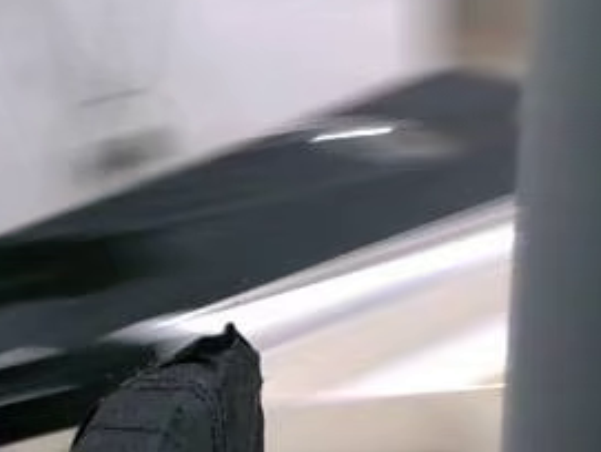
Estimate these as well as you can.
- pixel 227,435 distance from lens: 9 cm
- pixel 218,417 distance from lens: 9 cm
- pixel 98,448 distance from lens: 8 cm
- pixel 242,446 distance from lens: 10 cm
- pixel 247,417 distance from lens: 10 cm
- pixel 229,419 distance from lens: 9 cm
